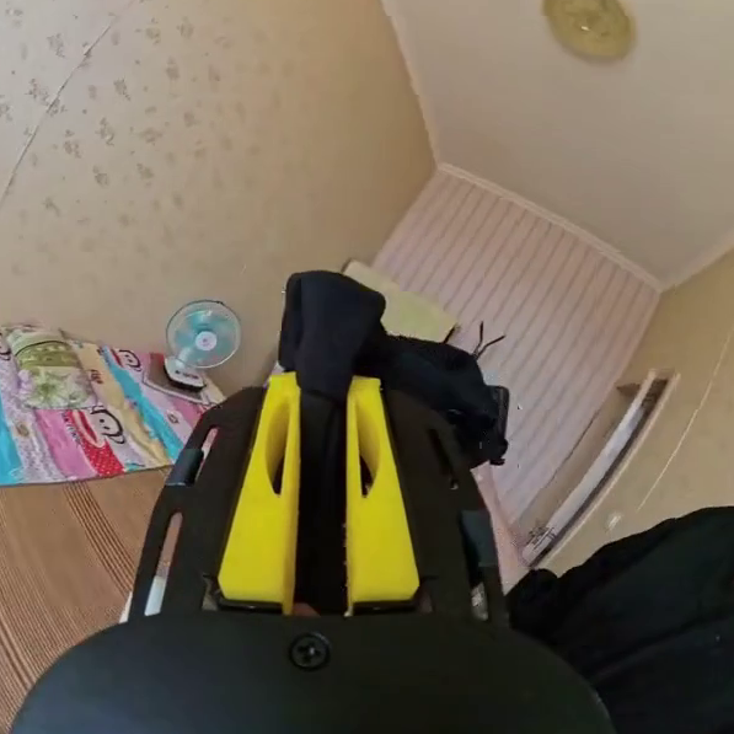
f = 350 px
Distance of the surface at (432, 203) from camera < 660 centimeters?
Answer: yes
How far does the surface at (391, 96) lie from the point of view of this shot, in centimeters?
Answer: 239.1
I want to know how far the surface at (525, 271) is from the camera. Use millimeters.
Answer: 3385
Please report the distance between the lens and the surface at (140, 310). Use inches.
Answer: 65.8
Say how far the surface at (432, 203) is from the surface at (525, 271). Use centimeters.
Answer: 129.1
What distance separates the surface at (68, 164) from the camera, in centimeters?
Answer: 95.0
